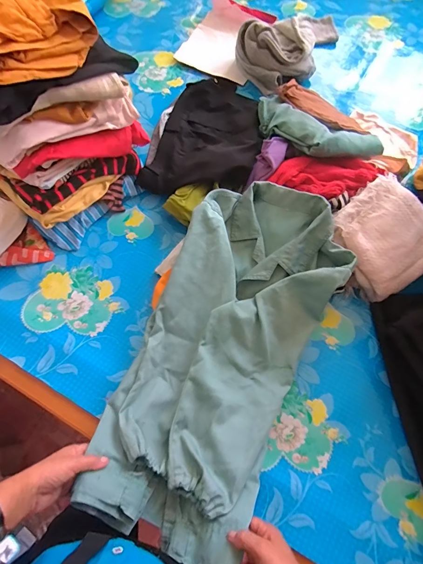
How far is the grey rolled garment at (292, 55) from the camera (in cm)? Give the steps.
Endpoints: (236, 39), (338, 39)
Actual span ≈ 29.4 cm
Span in the image = 338 - 236 = 102 px
Focal length ≈ 320 px
Distance from the camera = focal length × actual span / span in the image = 320 × 29.4 / 102 = 92.2 cm
